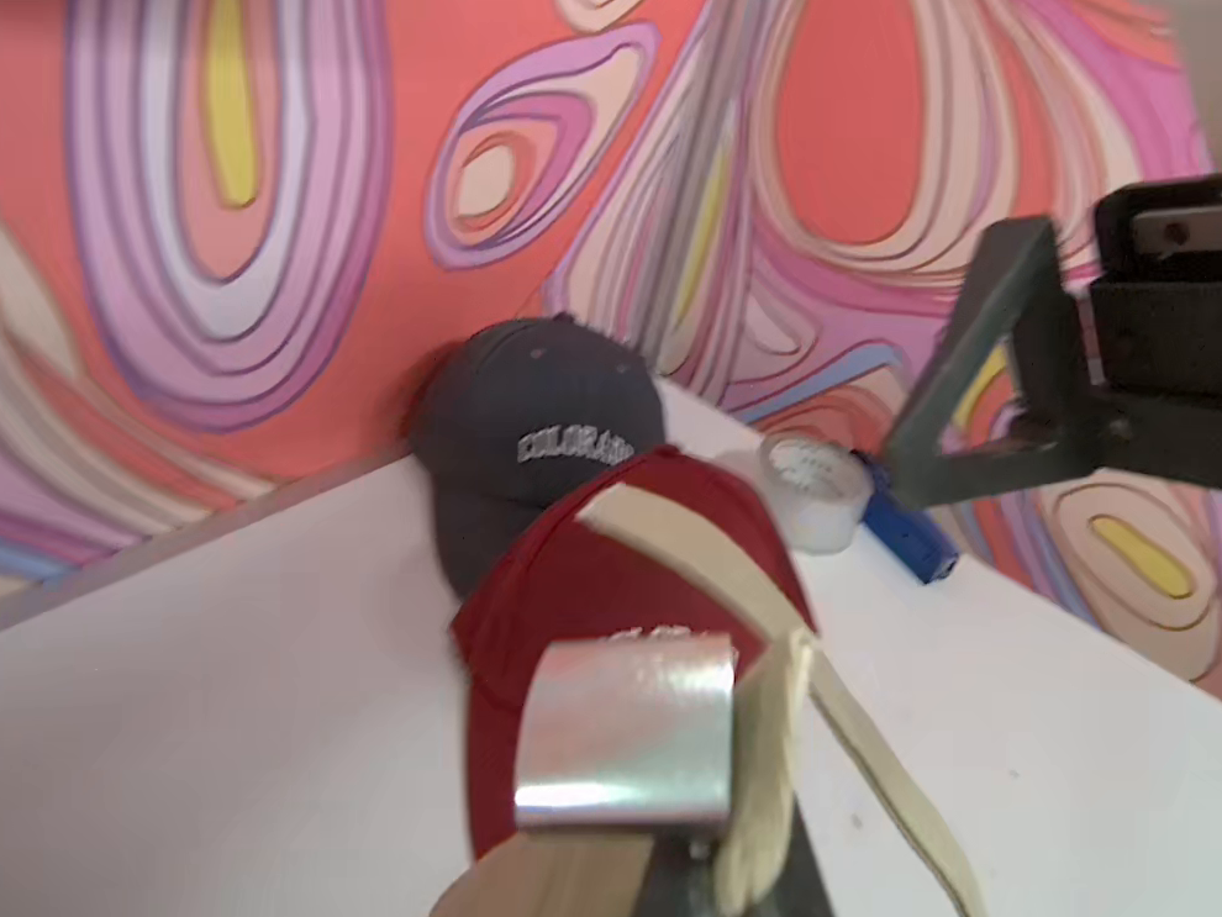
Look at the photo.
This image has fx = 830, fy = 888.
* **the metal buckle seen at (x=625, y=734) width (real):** 2.1 centimeters.
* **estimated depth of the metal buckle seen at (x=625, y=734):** 8.1 centimeters.
